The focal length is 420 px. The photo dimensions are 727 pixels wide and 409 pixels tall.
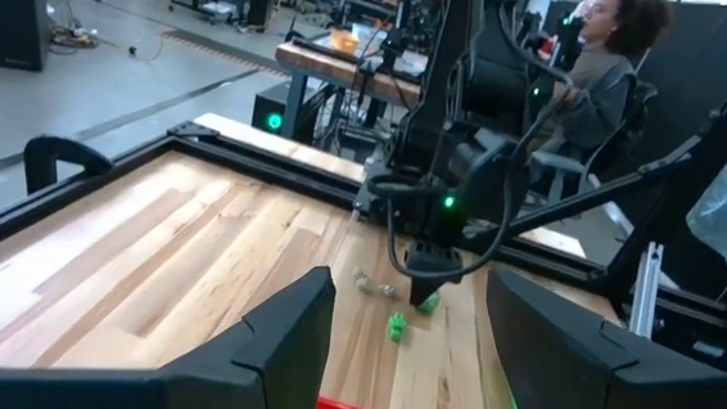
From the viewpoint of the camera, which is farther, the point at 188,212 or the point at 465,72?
the point at 188,212

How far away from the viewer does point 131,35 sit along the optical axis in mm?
4107

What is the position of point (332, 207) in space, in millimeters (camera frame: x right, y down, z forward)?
(-48, 5, 646)

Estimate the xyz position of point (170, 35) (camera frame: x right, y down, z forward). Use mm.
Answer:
(-2036, -1780, 4482)

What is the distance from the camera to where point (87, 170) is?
0.526 m

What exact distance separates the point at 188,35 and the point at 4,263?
4883 mm

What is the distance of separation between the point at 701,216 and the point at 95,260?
9.371ft

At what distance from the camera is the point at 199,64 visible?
154.17 inches

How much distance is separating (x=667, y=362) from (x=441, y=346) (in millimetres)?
414

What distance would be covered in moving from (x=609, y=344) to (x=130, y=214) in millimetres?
542

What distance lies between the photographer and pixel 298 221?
587 mm

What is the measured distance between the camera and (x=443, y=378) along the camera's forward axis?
41.1 cm

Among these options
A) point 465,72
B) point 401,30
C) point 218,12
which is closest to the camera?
point 465,72

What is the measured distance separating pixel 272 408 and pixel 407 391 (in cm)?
36.1

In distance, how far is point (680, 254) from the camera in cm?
247.8

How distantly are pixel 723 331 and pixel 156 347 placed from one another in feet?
2.547

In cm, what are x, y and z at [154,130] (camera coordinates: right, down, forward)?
(-126.8, -44.8, 257.7)

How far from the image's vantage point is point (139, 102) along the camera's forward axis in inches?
112.90

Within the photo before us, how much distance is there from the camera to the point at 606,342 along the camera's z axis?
6.5cm

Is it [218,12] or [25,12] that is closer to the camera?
[25,12]

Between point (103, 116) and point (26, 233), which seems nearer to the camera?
point (26, 233)

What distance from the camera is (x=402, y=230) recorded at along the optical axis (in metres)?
0.621

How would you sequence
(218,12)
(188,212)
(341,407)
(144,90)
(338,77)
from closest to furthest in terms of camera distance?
(341,407), (188,212), (338,77), (144,90), (218,12)
